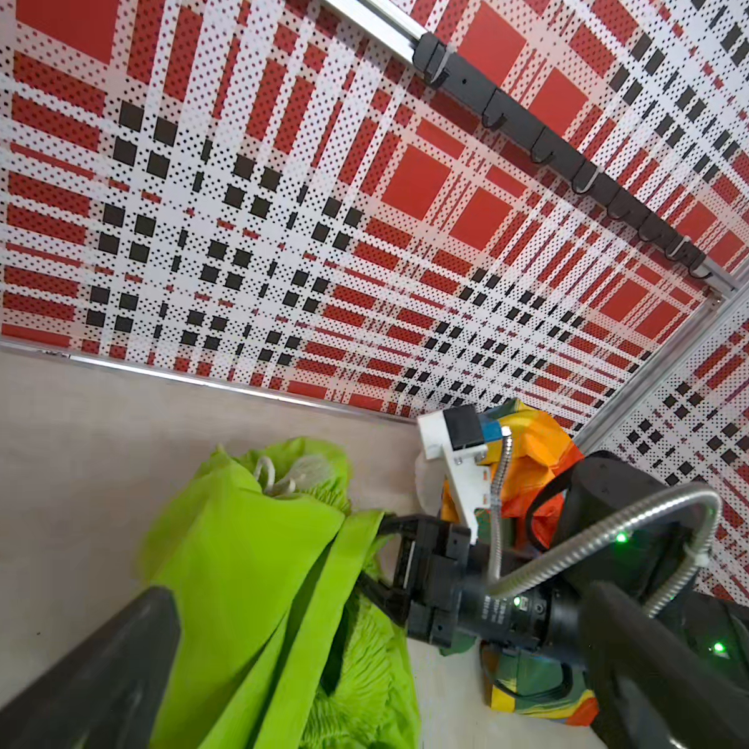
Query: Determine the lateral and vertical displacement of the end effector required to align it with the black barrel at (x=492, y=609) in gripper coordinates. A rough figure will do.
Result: right 3 inches, down 6 inches
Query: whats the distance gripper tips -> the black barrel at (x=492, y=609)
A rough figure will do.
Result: about 8 inches
